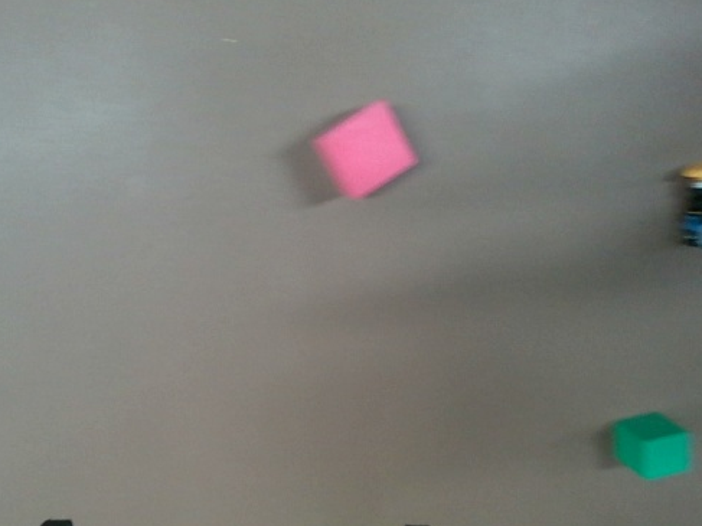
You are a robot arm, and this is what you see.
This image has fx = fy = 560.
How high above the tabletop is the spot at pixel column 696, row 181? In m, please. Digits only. 0.025
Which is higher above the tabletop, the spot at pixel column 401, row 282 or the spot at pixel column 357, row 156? spot at pixel column 357, row 156
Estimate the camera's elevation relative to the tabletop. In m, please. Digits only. 0.551
